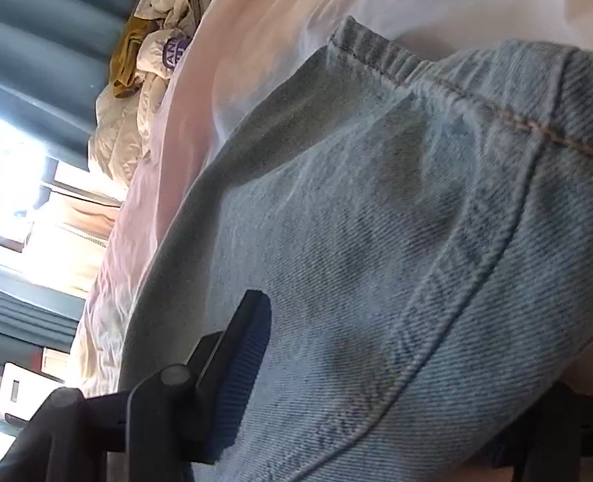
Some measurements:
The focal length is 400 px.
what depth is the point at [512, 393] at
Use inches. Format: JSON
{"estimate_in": 2.6}
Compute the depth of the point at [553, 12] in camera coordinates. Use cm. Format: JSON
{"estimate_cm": 11.3}
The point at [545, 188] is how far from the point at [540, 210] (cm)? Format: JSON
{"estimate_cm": 0.4}
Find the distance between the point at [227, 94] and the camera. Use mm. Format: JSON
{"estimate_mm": 353}
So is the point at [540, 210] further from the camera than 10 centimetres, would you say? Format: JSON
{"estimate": false}
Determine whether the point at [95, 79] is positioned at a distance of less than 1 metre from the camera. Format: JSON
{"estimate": false}
